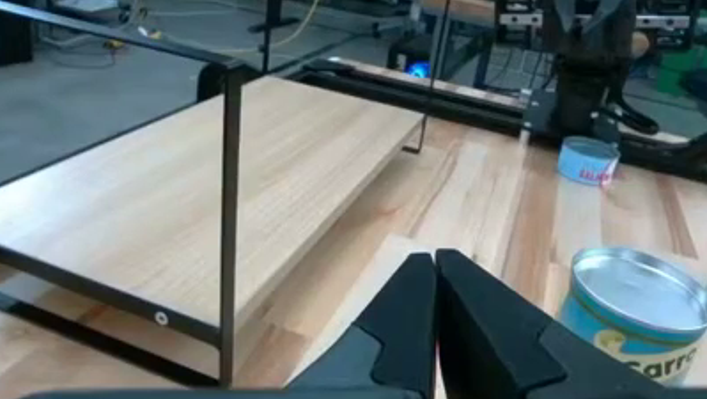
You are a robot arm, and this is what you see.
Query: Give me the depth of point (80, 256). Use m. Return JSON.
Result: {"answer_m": 0.330}
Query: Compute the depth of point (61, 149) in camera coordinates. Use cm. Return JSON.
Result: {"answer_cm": 246.2}
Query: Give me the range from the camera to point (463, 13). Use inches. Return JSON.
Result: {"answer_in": 76.6}
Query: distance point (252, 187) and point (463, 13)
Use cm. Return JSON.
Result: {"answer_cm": 170.6}
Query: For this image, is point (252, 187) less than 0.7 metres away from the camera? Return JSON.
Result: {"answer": true}
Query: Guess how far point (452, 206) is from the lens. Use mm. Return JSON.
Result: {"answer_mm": 545}
